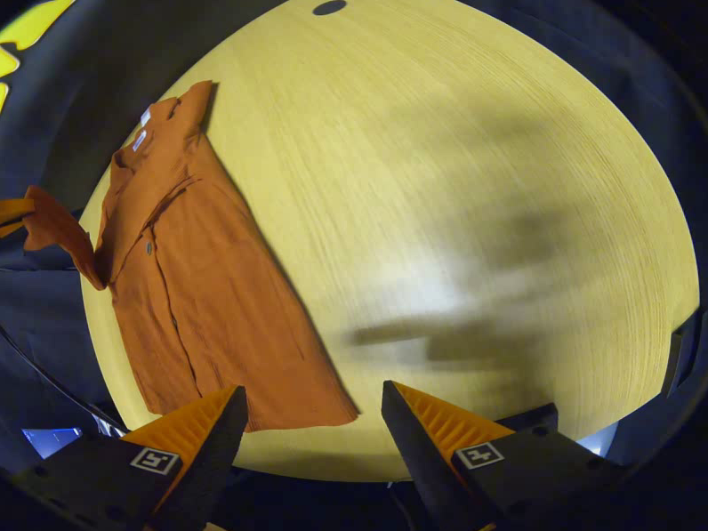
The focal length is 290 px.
range to the table at 471,185 (inches) = 7
lens-to-pixel 219,463 distance (inches) = 3
pixel 261,125/pixel 463,233 farther from lens = pixel 261,125
camera-to-pixel 294,54 distance (inches) = 10
farther item, pixel 461,102 vs the garment at 195,293 = garment at 195,293
pixel 349,325 distance from viewpoint (inches) = 9
camera depth of pixel 500,350 (inches) = 7
